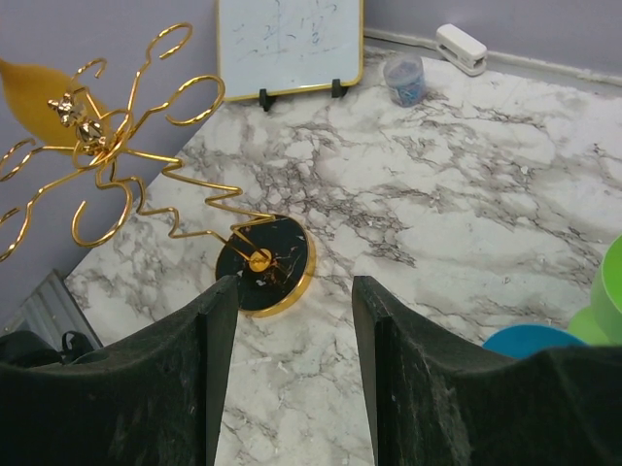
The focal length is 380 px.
How far is point <301, 146> from where the picture was taken in metres? Tell me briefly. Relative to the camera, point <301, 146> sits at a depth of 0.649 metres.
depth of point <477, 353>
In metres, please. Tell me briefly. Relative to the camera, point <477, 353> sits at a depth of 0.073 metres.
I want to know how far point <408, 144> is from point <316, 387>. In metres, please. Tell me briefly. Straight-line distance, point <408, 144> to point <316, 387>: 0.363 metres.
what is distance of point <124, 296> to the camera
In metres, please. Tell me briefly. Seen from the camera, point <124, 296> lies at a depth of 0.645 metres.
What is the distance between point <301, 146> and point <124, 296>, measured point to point in metres? Tell me briefly. The direct distance between point <301, 146> and point <124, 296> works out to 0.394 metres.
How long would a straight line from point <154, 20> to point <477, 353> be in metres? Tell me briefly. Point <154, 20> and point <477, 353> sit about 0.798 metres from each other.
